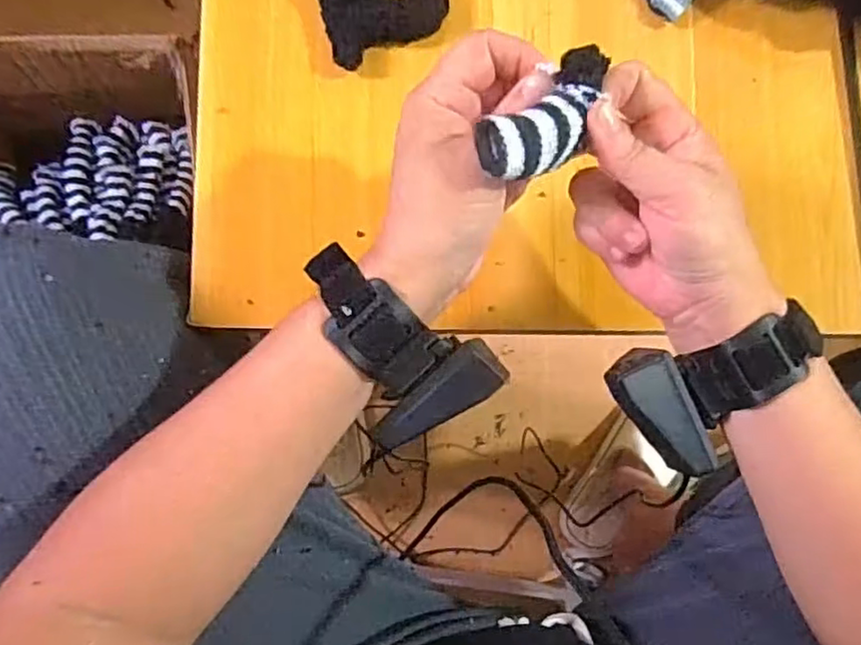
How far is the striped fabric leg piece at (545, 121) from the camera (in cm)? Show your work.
Edge pixels: (479, 164), (609, 63)
True size ~ 7.0 cm
Size in the image = sqrt((609 - 479)**2 + (164 - 63)**2) = 165 px
Focal length ~ 650 px
Depth = focal length * true size / size in the image = 650 * 7.0 / 165 = 27.6 cm
